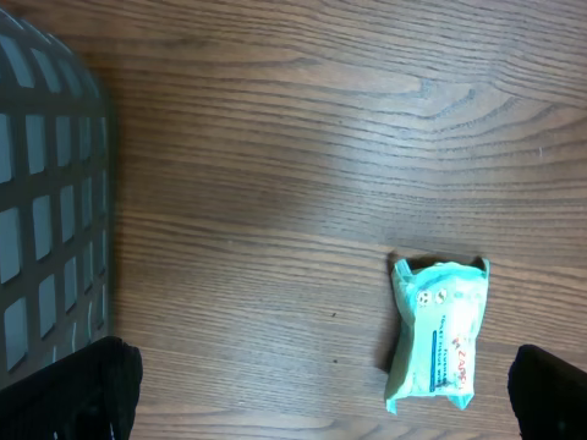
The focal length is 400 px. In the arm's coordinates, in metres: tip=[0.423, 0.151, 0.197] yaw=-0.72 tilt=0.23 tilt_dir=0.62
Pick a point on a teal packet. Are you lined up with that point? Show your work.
Teal packet: at (439, 291)
Where the gripper would land: (304, 204)
Gap right in the picture ≈ 0.097 m
Gap up in the picture ≈ -0.059 m
Picture right, in the arm's axes = (cos(yaw), sin(yaw)) = (cos(-0.72), sin(-0.72)) = (0.752, -0.659)
Picture up, in the arm's axes = (-sin(yaw), cos(yaw)) = (0.659, 0.752)
Move = gap right × picture right + gap up × picture up = 0.097 × (0.752, -0.659) + (-0.059) × (0.659, 0.752) = (0.034, -0.108) m
New position = tip + move = (0.423, 0.151) + (0.034, -0.108) = (0.457, 0.043) m
Distance to move = √(0.034² + (-0.108)²) = 0.113 m
Lined up (within 0.02 m)? 0.113 ≥ 0.02, so no
